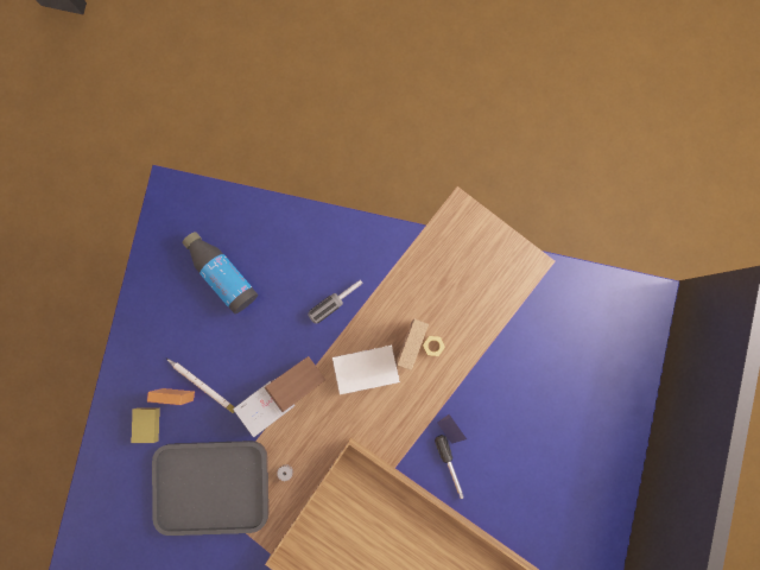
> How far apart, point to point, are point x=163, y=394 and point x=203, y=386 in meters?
0.077 metres.
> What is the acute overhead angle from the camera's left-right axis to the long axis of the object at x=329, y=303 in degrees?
37°.
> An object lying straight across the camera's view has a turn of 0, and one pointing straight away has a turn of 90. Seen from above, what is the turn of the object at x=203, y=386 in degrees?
37°.
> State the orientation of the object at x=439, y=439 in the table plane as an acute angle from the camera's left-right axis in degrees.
70°.
